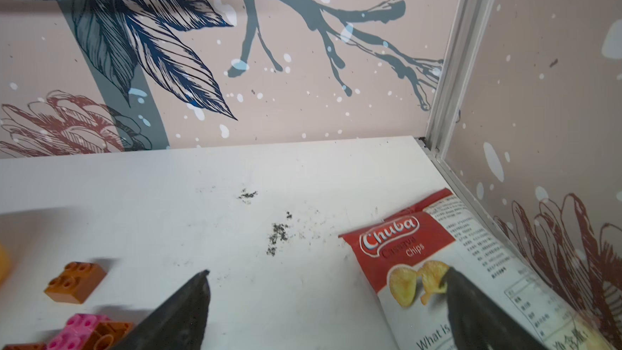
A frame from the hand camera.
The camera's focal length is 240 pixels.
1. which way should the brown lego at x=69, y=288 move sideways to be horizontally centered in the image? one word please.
right
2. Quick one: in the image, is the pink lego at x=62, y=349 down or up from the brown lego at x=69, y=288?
down
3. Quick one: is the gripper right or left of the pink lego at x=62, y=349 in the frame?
right
